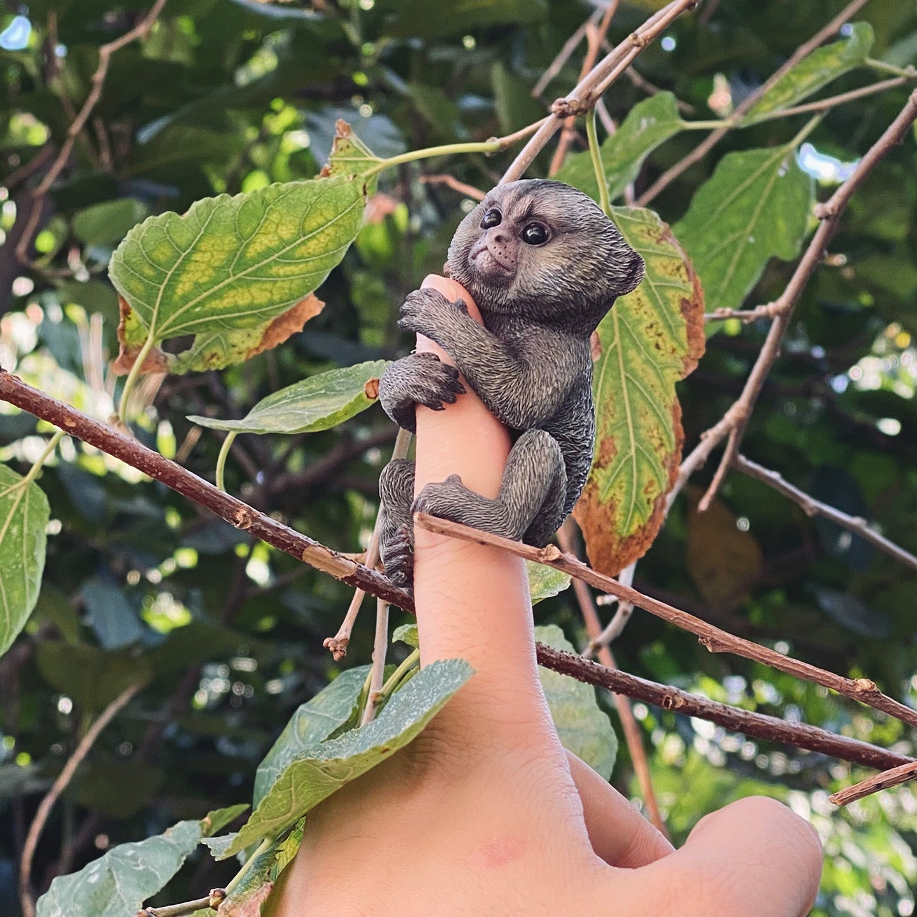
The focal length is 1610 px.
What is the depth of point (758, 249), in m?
0.41
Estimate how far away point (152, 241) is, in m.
0.28
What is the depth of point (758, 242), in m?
0.41
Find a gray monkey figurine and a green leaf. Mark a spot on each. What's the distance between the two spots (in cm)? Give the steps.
Gray monkey figurine: pixel (511, 360), depth: about 25.1 cm
Green leaf: pixel (640, 397), depth: about 33.1 cm
Offset across the image: about 2.9 cm
Depth offset = 33.1 - 25.1 = 8.0 cm
Distance = sqrt(offset across the image^2 + depth offset^2) = sqrt(2.9^2 + 8.0^2) = 8.5 cm
